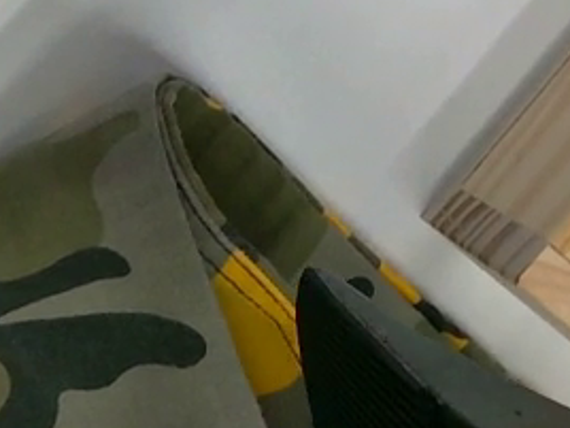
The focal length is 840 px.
camera-to-point [386, 192] distance (cm): 29.9
camera-to-point [60, 79] distance (cm): 23.7
camera-to-point [73, 416] distance (cm): 23.4
camera-to-point [237, 307] distance (cm): 21.8
